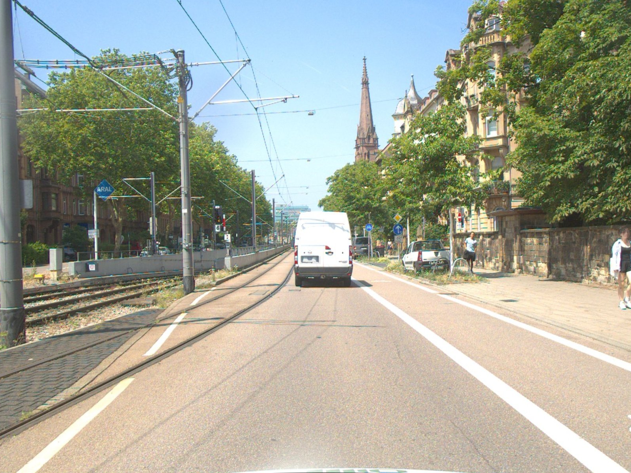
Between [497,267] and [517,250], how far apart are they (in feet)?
9.52

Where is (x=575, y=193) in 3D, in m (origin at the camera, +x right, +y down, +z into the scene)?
(8.19, -1.29, 19.91)

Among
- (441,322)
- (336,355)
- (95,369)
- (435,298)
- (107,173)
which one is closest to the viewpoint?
(95,369)

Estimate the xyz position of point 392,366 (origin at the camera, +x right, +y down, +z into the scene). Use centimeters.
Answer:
(95, 153, 785)

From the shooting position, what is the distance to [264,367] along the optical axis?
7.83 m

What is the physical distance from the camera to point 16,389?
669cm

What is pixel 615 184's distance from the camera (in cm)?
1704

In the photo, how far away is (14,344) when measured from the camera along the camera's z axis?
9942mm

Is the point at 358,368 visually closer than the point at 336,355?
Yes

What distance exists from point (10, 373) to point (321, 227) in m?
14.3

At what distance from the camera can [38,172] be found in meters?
76.3

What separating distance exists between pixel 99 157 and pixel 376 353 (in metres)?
56.4

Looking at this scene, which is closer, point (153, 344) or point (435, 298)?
point (153, 344)

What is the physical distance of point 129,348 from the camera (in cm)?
930

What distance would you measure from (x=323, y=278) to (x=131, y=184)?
4409 cm

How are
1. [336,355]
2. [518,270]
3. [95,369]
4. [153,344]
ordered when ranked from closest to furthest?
[95,369] → [336,355] → [153,344] → [518,270]

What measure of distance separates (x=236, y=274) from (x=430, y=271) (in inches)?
382

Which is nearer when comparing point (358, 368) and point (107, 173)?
point (358, 368)

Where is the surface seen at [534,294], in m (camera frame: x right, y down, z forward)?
(6.09, 1.54, 17.66)

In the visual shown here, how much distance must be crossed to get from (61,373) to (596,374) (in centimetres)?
626

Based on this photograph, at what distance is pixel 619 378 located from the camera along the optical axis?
718 cm

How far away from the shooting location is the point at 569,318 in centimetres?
1243

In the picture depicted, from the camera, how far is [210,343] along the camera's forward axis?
977cm
